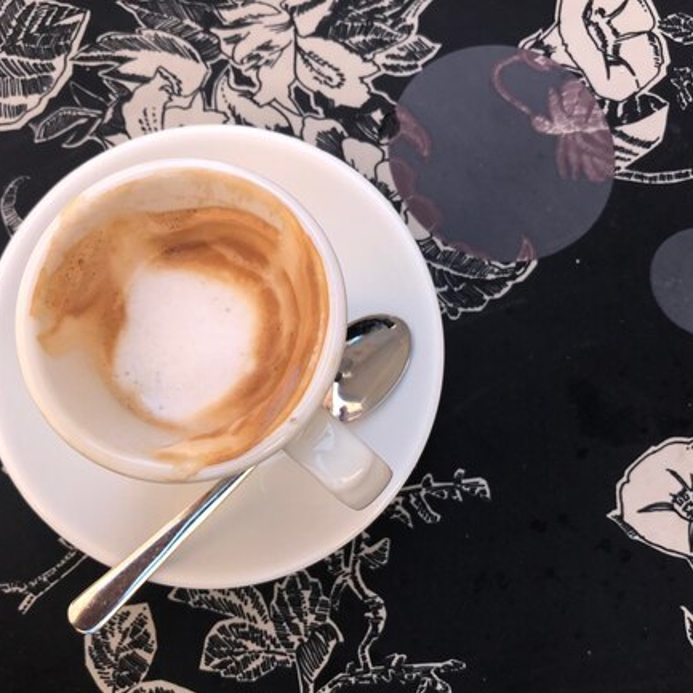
Query: Range to the point at (445, 605) in inches?
Result: 17.4 inches
Query: the depth at the white saucer at (279, 485) in inches?
Result: 16.0 inches
Query: Straight-line distance, the white saucer at (279, 485) to the saucer rim at (122, 164) in inches?
Result: 4.5 inches
Query: Is the metal spoon at (343, 402) more than 39 inches from where the picture was taken? (Y/N)
Result: N
Query: Given 30 inches, is the white coffee cup at (141, 437) nearer the camera than that? (Y/N)
Result: Y
Query: in the picture how much farther away the point at (629, 192) is than the cup rim at (143, 461)
Use inches.
Result: 3.5 inches
Query: What's the camera depth reading for the saucer rim at (122, 164) in inches?
Result: 15.6 inches
